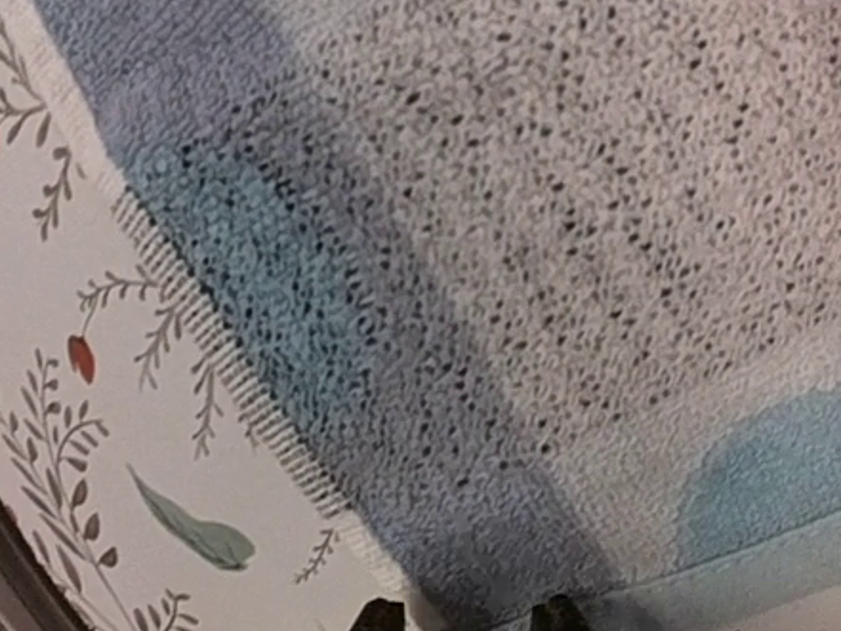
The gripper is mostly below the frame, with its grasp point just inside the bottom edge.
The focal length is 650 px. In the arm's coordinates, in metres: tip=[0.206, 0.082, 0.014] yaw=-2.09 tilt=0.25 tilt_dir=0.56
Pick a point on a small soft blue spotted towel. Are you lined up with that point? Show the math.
Small soft blue spotted towel: at (601, 182)
Spot straight below the gripper: (473, 602)
Error right in the image: about 0.016 m
Error up in the image: about 0.067 m
Image right, in the arm's axes = (cos(yaw), sin(yaw)) = (cos(-2.09), sin(-2.09)) = (-0.496, -0.868)
Image up, in the arm's axes = (-sin(yaw), cos(yaw)) = (0.868, -0.496)
Move = error right * image right + error up * image up = 0.016 * (-0.496, -0.868) + 0.067 * (0.868, -0.496) = (0.050, -0.047) m
Goal = tip + move = (0.206, 0.082) + (0.050, -0.047) = (0.256, 0.035) m
Distance to move = sqrt(0.050^2 + (-0.047)^2) = 0.069 m
Lined up (within 0.02 m)? 0.069 >= 0.02, so no
